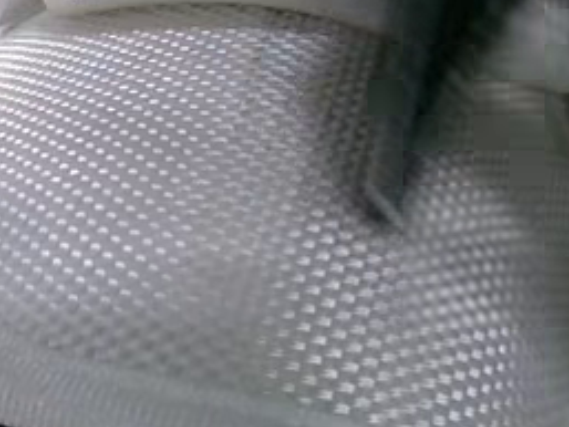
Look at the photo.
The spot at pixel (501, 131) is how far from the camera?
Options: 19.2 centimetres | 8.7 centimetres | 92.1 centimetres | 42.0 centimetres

8.7 centimetres

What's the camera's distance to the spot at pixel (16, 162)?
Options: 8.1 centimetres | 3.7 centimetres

8.1 centimetres

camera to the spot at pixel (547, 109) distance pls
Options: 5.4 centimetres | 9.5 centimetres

9.5 centimetres

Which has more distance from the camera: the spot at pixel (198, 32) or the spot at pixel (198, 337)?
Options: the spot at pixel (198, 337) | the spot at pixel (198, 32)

the spot at pixel (198, 32)

